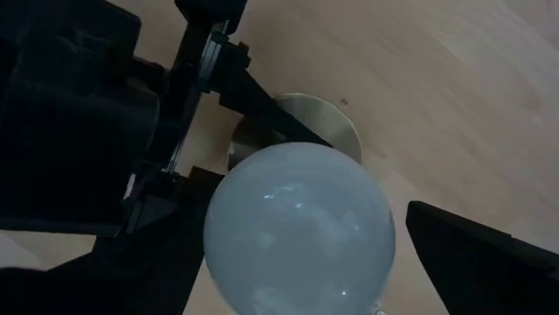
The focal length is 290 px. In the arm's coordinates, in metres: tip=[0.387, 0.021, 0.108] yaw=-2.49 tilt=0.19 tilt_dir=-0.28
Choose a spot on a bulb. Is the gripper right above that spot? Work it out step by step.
Bulb: pixel (300, 228)
Going straight down, the gripper lands at: (309, 207)
Error right in the image ~ -0.002 m
Error up in the image ~ 0.004 m
Image right, in the arm's axes = (cos(yaw), sin(yaw)) = (cos(-2.49), sin(-2.49)) = (-0.795, -0.606)
Image up, in the arm's axes = (-sin(yaw), cos(yaw)) = (0.606, -0.795)
Move = error right * image right + error up * image up = -0.002 * (-0.795, -0.606) + 0.004 * (0.606, -0.795) = (0.004, -0.002) m
New position = tip + move = (0.387, 0.021) + (0.004, -0.002) = (0.391, 0.019) m
Length of the move = sqrt(0.004**2 + (-0.002)**2) = 0.004 m
Lined up (within 0.02 m)? 0.004 < 0.02, so yes
